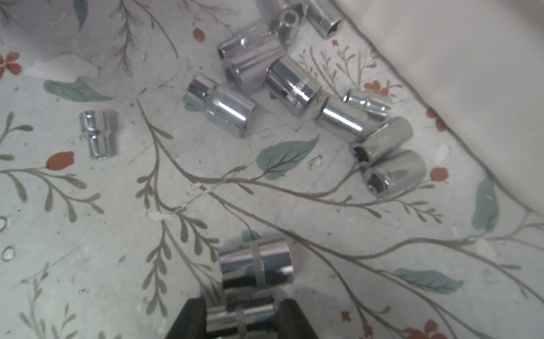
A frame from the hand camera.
The camera sees the fatter screw seen at (256, 269) at a depth of 9.3 cm.
In this image, the point at (473, 303) is behind the floral desk seen at (9, 220) by roughly 2.9 cm.
Of the point at (167, 33) and the white storage box seen at (478, 57), the camera is farther from the point at (167, 33).
The photo places the loose screws seen at (294, 89) at a depth of 11.8 cm.
